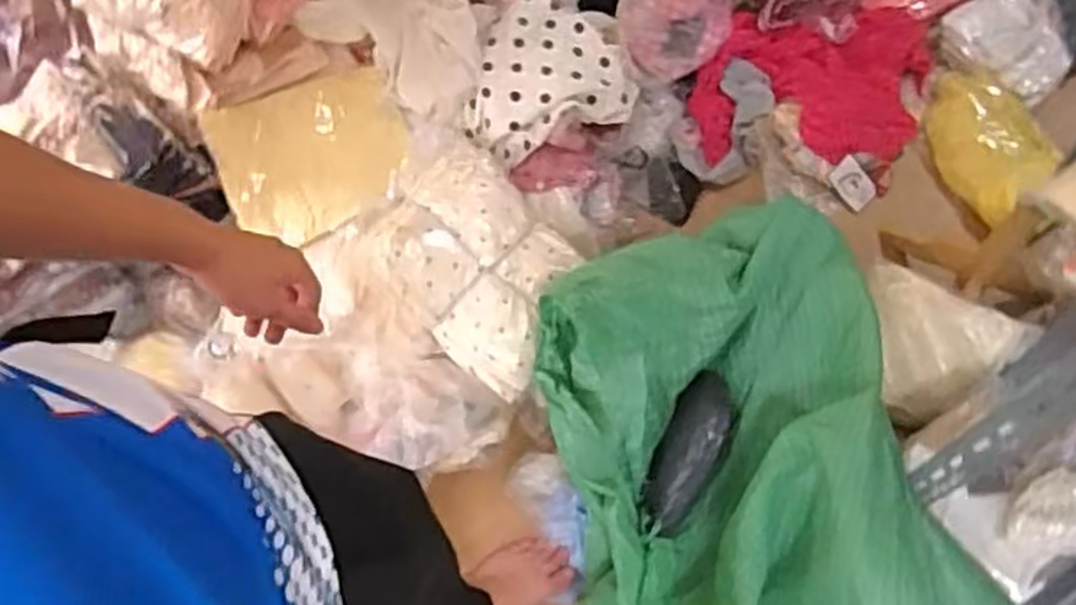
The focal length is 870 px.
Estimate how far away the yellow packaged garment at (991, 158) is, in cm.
156.1
